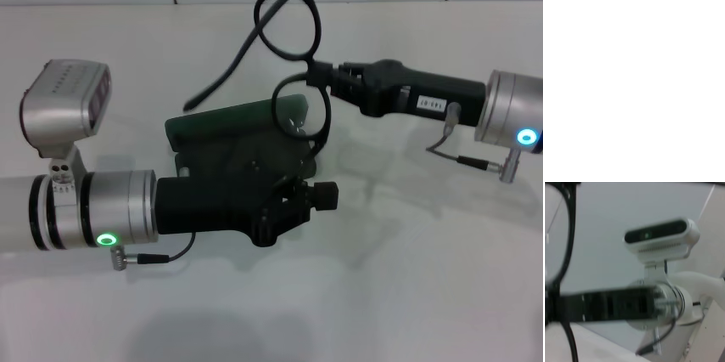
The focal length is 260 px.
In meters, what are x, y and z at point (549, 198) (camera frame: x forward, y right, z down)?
(0.733, -0.237, -0.204)

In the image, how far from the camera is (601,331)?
766 millimetres

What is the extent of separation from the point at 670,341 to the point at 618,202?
122.7 cm

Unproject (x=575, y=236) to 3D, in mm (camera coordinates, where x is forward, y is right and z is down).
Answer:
(783, -176, -107)

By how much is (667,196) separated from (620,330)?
406mm

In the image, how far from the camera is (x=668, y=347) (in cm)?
176.4

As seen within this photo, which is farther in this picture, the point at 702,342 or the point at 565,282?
the point at 702,342

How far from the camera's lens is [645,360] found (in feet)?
2.419

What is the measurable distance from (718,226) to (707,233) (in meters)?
0.086

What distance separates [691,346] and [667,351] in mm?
163

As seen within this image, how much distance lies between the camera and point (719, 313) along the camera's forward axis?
5.744 feet

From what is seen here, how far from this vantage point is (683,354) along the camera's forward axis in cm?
179.6

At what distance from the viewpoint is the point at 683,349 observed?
1814 millimetres

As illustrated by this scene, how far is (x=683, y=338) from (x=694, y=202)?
4.057ft

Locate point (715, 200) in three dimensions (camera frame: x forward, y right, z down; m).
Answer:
(1.720, 0.507, -0.451)

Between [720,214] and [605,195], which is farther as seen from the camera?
[720,214]

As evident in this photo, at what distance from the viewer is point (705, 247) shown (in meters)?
1.728

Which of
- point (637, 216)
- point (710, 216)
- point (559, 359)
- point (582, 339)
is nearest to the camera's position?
point (559, 359)

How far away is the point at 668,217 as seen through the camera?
0.756 m

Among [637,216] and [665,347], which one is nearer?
[637,216]

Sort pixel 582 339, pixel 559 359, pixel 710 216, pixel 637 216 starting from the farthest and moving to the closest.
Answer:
1. pixel 710 216
2. pixel 637 216
3. pixel 582 339
4. pixel 559 359

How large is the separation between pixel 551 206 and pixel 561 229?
0.069 meters

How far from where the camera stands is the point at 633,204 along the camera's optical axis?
0.766 metres
